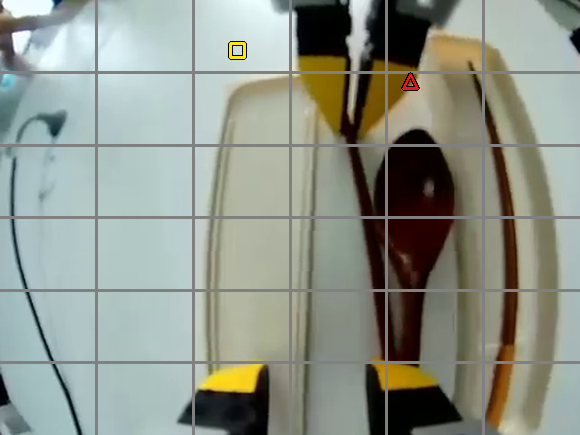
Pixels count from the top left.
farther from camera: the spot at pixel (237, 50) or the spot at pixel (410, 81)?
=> the spot at pixel (237, 50)
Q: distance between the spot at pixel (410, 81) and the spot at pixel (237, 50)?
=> 13.5 cm
